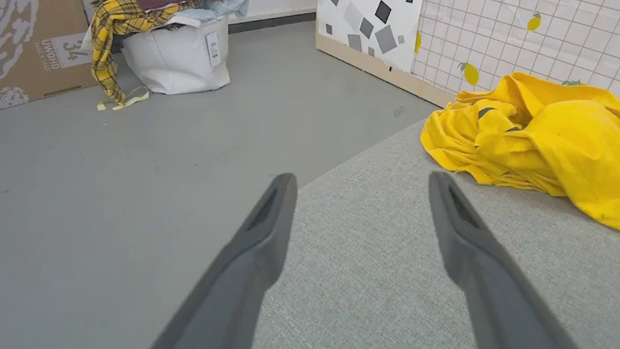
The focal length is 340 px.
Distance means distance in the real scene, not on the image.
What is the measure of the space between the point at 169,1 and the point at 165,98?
0.349 metres

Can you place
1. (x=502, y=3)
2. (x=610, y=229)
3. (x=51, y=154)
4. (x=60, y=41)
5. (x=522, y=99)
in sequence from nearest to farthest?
(x=610, y=229), (x=522, y=99), (x=502, y=3), (x=51, y=154), (x=60, y=41)

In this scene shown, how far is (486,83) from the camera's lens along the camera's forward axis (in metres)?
1.028

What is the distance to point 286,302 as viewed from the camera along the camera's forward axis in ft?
0.836

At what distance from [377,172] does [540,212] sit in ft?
0.517

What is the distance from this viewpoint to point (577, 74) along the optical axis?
2.685ft

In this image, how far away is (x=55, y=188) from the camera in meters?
0.916

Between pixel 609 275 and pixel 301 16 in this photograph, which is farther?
pixel 301 16

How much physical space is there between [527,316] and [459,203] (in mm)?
40

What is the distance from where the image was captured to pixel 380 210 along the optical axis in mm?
305

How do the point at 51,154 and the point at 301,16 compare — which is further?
the point at 301,16

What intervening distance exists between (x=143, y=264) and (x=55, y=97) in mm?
932

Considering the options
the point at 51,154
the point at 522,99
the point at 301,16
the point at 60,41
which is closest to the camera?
the point at 522,99

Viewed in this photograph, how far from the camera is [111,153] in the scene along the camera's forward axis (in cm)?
102.7

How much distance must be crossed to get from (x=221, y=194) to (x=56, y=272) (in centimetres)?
35.6

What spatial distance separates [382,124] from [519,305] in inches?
42.87

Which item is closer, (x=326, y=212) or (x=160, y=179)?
(x=326, y=212)

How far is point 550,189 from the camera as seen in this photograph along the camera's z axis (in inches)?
11.21

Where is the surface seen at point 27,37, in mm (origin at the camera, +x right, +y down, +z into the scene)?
(-903, -438, 1132)

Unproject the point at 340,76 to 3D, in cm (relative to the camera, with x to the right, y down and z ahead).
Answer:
(13.0, -41.6, 141.3)

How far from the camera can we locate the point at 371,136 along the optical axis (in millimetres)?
1069

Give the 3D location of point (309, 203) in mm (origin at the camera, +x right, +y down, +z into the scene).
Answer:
(0, 27, 328)

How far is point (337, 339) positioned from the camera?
0.228 meters
